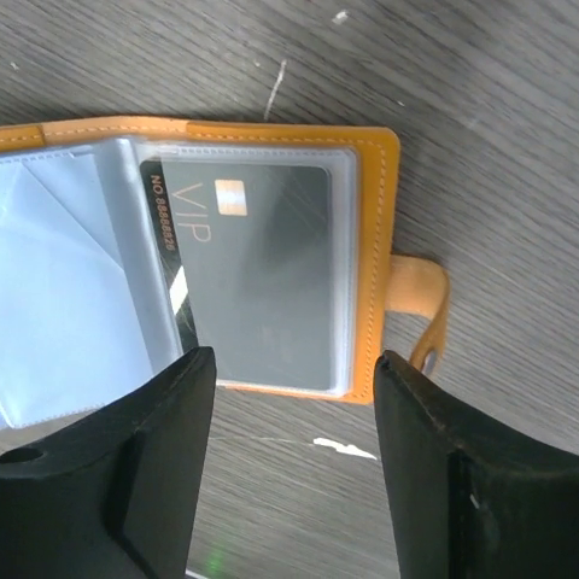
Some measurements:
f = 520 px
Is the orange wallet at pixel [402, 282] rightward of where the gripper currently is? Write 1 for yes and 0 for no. 1
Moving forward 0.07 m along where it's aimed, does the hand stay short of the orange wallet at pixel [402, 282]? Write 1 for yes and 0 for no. 0
